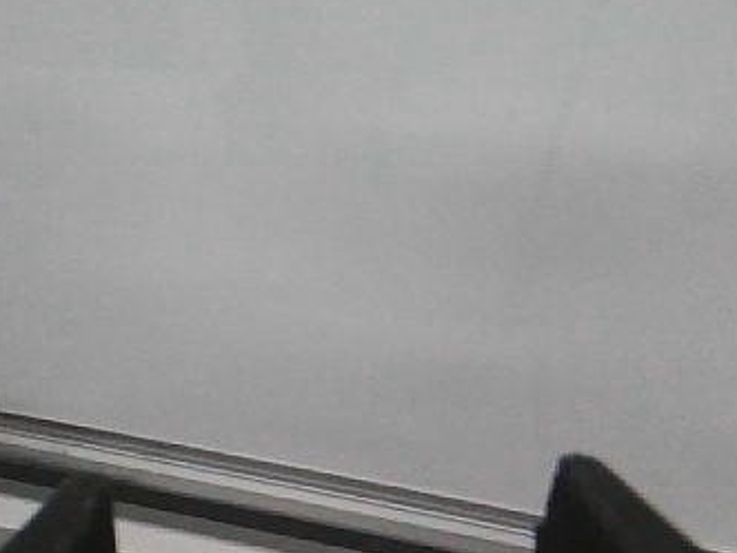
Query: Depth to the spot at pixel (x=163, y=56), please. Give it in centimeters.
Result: approx. 25.7 centimeters
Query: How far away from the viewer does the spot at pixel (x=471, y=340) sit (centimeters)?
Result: approx. 28.3 centimeters
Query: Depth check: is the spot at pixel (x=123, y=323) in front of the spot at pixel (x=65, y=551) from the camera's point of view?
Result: nope
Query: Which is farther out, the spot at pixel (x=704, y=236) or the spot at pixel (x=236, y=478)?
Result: the spot at pixel (x=236, y=478)
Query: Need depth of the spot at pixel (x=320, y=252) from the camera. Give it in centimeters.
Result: approx. 28.0 centimeters
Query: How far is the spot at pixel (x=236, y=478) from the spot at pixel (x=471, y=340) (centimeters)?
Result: approx. 9.9 centimeters
